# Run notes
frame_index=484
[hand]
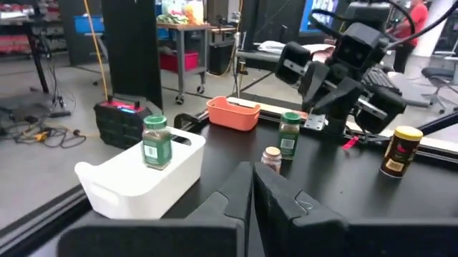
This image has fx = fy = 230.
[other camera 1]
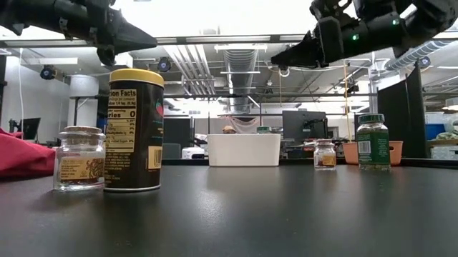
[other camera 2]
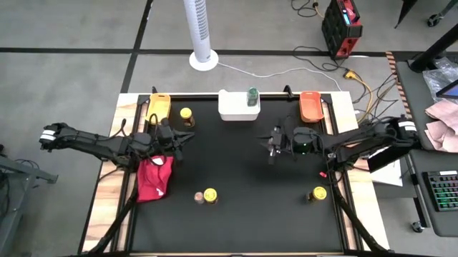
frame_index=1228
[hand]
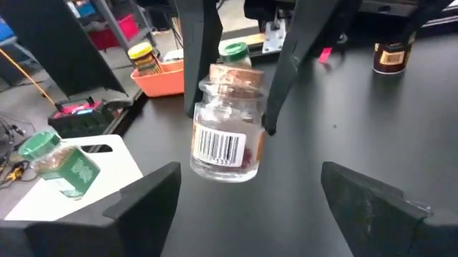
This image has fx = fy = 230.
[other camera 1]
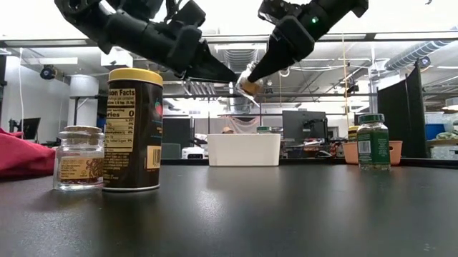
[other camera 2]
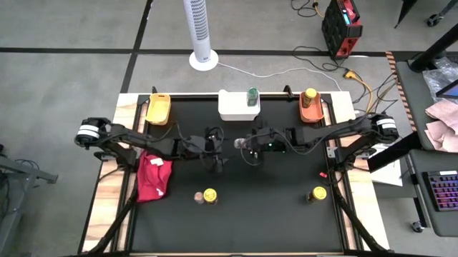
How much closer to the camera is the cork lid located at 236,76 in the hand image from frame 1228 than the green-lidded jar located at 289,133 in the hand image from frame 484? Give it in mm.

413 millimetres

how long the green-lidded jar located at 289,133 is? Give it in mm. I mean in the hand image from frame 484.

114 millimetres

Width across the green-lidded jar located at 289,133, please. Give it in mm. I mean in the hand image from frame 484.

42 millimetres

